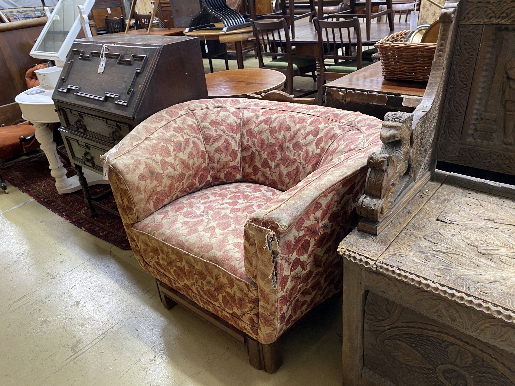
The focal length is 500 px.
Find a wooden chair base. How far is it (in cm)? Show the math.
Pixel: (254, 347)
Endpoints: (161, 302), (282, 339)
Apparent size = sqrt((282 - 161)^2 + (339 - 302)^2) = 127 px
True size: about 44.7 cm
Depth = focal length * true size / apparent size = 500 * 44.7 / 127 = 176.0 cm
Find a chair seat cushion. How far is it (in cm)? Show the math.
Pixel: (206, 248)
Endpoints: (189, 194), (246, 333)
Apparent size = sqrt((246 - 189)^2 + (333 - 194)^2) = 150 px
True size: about 53.4 cm
Depth = focal length * true size / apparent size = 500 * 53.4 / 150 = 178.0 cm
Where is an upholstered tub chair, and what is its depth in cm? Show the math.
Pixel: (242, 208)
Endpoints: (135, 253), (380, 144)
Apparent size = sqrt((380 - 135)^2 + (253 - 144)^2) = 268 px
True size: about 96.7 cm
Depth = focal length * true size / apparent size = 500 * 96.7 / 268 = 180.4 cm
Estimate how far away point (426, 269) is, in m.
1.323
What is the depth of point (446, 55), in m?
1.506
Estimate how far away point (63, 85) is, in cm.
242.2
